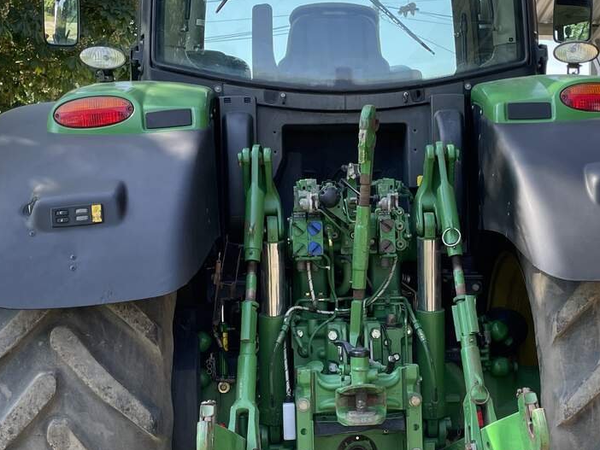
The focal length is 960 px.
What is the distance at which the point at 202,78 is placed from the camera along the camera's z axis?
10.6ft

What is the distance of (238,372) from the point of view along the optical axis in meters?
2.56

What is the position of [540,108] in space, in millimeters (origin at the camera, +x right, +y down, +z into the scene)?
(694, -338, 2712)

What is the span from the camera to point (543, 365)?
2.44 m

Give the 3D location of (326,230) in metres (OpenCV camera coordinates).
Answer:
(0.08, 0.02, 2.87)

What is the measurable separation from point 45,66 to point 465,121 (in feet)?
36.2

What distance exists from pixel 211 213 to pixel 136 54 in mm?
1116

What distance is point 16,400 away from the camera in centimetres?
237

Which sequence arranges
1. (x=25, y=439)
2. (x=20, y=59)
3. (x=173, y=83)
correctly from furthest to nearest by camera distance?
(x=20, y=59) > (x=173, y=83) > (x=25, y=439)

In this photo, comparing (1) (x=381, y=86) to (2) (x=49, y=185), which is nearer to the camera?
(2) (x=49, y=185)

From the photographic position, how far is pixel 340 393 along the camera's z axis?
2496 mm

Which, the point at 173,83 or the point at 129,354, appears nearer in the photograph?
the point at 129,354

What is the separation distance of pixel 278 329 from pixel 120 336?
50 centimetres

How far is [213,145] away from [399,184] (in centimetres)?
60

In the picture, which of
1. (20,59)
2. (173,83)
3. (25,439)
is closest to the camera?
(25,439)

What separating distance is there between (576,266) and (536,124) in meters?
0.55

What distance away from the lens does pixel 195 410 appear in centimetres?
271

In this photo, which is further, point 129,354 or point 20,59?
point 20,59

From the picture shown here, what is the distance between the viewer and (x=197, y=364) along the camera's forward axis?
2839mm

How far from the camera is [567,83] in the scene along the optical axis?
2.72 metres

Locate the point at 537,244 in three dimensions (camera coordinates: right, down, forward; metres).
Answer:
(0.60, 0.05, 2.38)

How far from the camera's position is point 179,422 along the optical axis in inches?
104

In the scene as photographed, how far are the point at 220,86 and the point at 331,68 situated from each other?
0.37 metres
